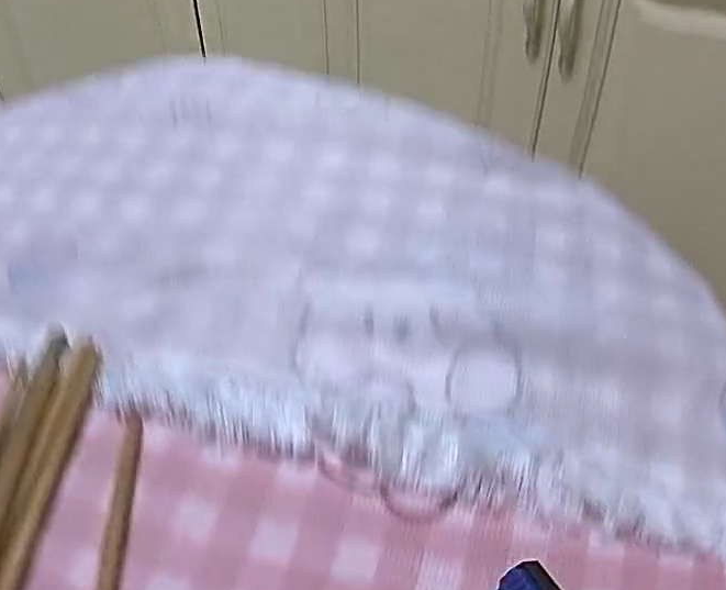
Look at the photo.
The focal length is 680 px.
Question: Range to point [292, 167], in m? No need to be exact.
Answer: I'd say 0.29 m.

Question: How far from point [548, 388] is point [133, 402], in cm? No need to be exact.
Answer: I get 14 cm.

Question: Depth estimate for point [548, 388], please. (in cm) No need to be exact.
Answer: It's roughly 22 cm from the lens.

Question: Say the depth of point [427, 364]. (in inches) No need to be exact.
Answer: About 9 in from the camera.

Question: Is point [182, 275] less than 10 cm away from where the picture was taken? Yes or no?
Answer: No.

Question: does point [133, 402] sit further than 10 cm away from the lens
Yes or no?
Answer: Yes.

